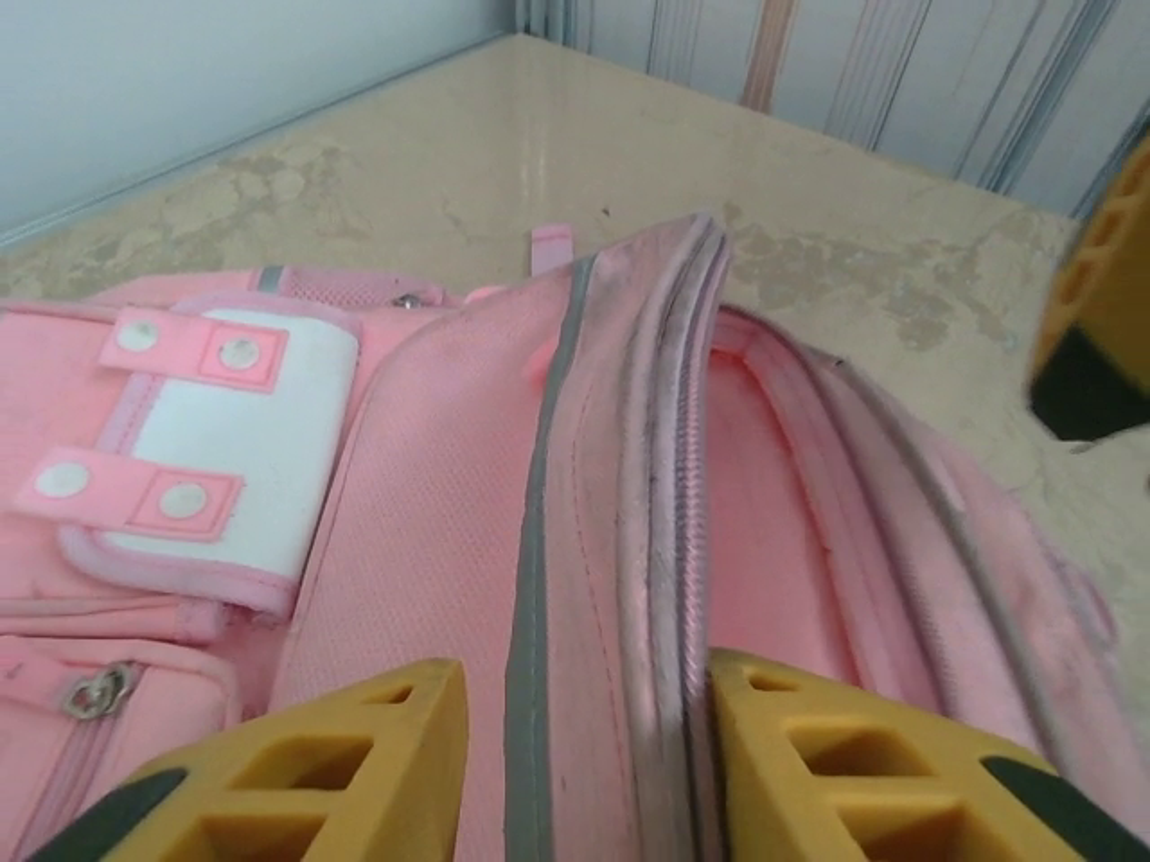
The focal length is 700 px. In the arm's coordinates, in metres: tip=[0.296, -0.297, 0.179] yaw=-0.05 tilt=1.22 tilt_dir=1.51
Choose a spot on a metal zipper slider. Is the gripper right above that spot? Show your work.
Metal zipper slider: pixel (97, 695)
Spot straight below the gripper: (573, 682)
Error right in the picture ≈ -0.115 m
Error up in the picture ≈ 0.029 m
Picture right, in the arm's axes = (cos(yaw), sin(yaw)) = (cos(-0.05), sin(-0.05)) = (0.999, -0.050)
Picture up, in the arm's axes = (-sin(yaw), cos(yaw)) = (0.050, 0.999)
Move = error right · picture right + error up · picture up = -0.115 · (0.999, -0.050) + 0.029 · (0.050, 0.999) = (-0.113, 0.035) m
Target = tip + move = (0.296, -0.297) + (-0.113, 0.035) = (0.183, -0.262) m
Length of the move = √((-0.113)² + 0.035²) = 0.118 m
Lined up (within 0.02 m)? 0.118 ≥ 0.02, so no
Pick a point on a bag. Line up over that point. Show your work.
Bag: pixel (290, 483)
Spot straight below the gripper: (573, 682)
Error right in the picture ≈ -0.086 m
Error up in the picture ≈ 0.098 m
Picture right, in the arm's axes = (cos(yaw), sin(yaw)) = (cos(-0.05), sin(-0.05)) = (0.999, -0.050)
Picture up, in the arm's axes = (-sin(yaw), cos(yaw)) = (0.050, 0.999)
Move = error right · picture right + error up · picture up = -0.086 · (0.999, -0.050) + 0.098 · (0.050, 0.999) = (-0.081, 0.102) m
Target = tip + move = (0.296, -0.297) + (-0.081, 0.102) = (0.215, -0.195) m
Length of the move = √((-0.081)² + 0.102²) = 0.130 m
Lined up before the move (within 0.02 m)? 0.130 ≥ 0.02, so no
